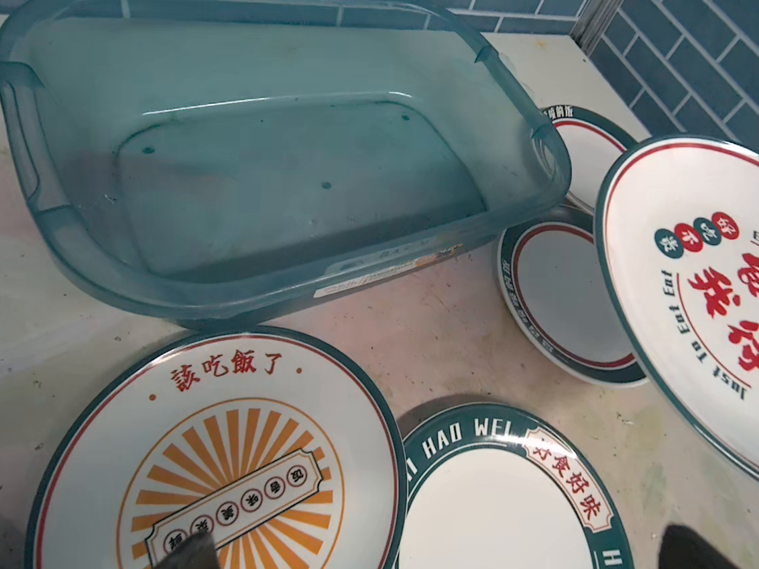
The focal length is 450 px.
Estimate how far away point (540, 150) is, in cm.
38.1
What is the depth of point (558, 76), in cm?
63.6
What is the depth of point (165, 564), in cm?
7.9
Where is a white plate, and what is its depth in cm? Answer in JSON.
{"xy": [241, 439], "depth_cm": 26.7}
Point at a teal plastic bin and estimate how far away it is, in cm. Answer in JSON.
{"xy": [268, 145], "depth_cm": 37.9}
